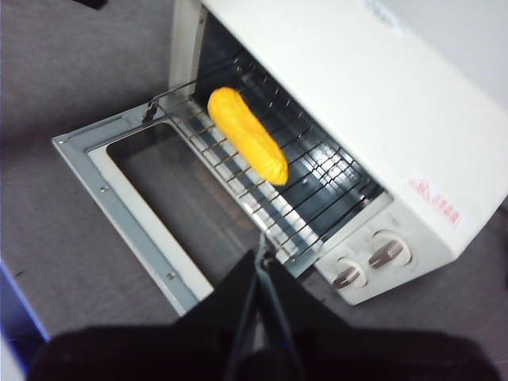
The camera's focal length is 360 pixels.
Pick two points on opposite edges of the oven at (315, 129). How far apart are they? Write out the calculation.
Actual size ~ 39.5 cm
Opposite edges: (167, 296), (407, 27)
Size in the image = sqrt((407 - 167)**2 + (296 - 27)**2) = 361 px
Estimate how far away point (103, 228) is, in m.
0.41
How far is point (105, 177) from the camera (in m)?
0.41
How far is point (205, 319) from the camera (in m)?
0.08
